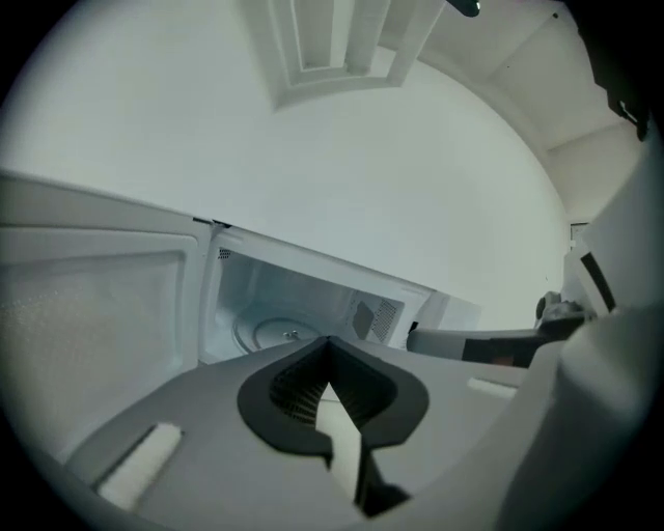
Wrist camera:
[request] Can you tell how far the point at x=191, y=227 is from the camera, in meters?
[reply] About 0.130 meters
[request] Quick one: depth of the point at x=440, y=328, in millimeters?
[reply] About 186 millimeters
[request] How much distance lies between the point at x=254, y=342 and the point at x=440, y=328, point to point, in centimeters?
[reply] About 32.5 centimeters
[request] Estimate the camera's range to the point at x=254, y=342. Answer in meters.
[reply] About 0.274 meters
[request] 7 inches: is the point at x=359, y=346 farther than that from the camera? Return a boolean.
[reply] False
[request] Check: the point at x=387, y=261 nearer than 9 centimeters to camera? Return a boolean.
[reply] False
